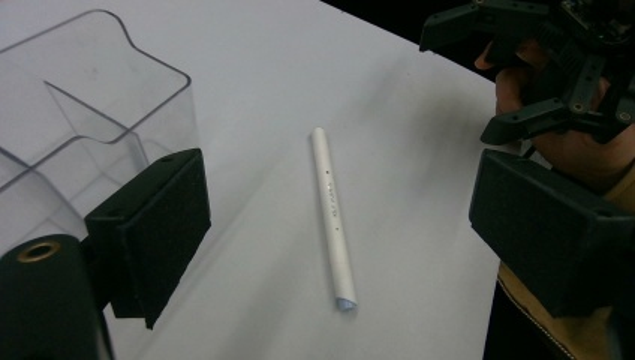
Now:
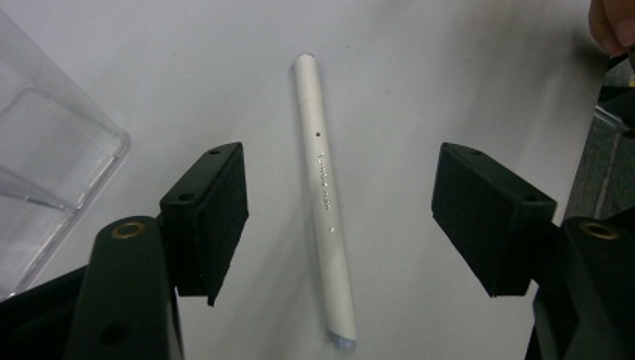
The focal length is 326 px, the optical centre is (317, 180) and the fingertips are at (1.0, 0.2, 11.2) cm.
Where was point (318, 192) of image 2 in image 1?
[327, 205]
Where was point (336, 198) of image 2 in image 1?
[340, 212]
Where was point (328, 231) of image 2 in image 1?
[335, 230]
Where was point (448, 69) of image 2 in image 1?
[411, 143]
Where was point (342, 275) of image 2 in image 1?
[344, 258]
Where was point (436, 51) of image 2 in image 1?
[402, 132]
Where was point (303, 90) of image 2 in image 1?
[317, 147]
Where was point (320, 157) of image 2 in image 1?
[329, 185]
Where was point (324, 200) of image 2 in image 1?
[332, 210]
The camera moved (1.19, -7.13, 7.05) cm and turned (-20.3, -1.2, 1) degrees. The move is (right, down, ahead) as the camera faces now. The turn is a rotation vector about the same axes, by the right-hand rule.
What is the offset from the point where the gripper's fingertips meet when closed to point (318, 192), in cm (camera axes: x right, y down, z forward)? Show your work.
In image 1: (327, 205)
Lens distortion: small
With the camera's turn undone = (327, 205) rotated by (20.3, 1.2, -1) degrees = (334, 87)
Disparity in y = 87 − 192 = -105 px
Pixels from centre = 87 − 180 = -93 px
Depth = (focal length × move down − pixels from centre × move ahead) / disparity = (326 × (-7.13) − (-93) × 7.05) / (-105) = (-2324.38 − (-655.65)) / (-105) = -1668.73 / (-105) = 15.9 cm
Right of the camera = (x − centre x) × depth / focal length = (318 − 317) × 15.9 / 326 = 0.0 cm
Down from the camera = (y − centre y) × depth / focal length = (192 − 180) × 15.9 / 326 = 0.6 cm
Offset = (right, down, depth) − fingertips = (0.0, 0.6, 15.9) − (1.0, 0.2, 11.2) = (-1.0, 0.4, 4.7) cm
Between the fingers? no
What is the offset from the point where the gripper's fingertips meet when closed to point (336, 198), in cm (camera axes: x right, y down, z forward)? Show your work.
In image 1: (340, 212)
Lens distortion: small
With the camera's turn undone = (340, 212) rotated by (20.3, 1.2, -1) degrees = (347, 94)
Disparity in y = 94 − 198 = -104 px
Pixels from centre = 94 − 180 = -86 px
Depth = (focal length × move down − pixels from centre × move ahead) / disparity = (326 × (-7.13) − (-86) × 7.05) / (-104) = (-2324.38 − (-606.3)) / (-104) = -1718.08 / (-104) = 16.5 cm
Right of the camera = (x − centre x) × depth / focal length = (336 − 317) × 16.5 / 326 = 1.0 cm
Down from the camera = (y − centre y) × depth / focal length = (198 − 180) × 16.5 / 326 = 0.9 cm
Offset = (right, down, depth) − fingertips = (1.0, 0.9, 16.5) − (1.0, 0.2, 11.2) = (0.0, 0.7, 5.3) cm
Between the fingers? no
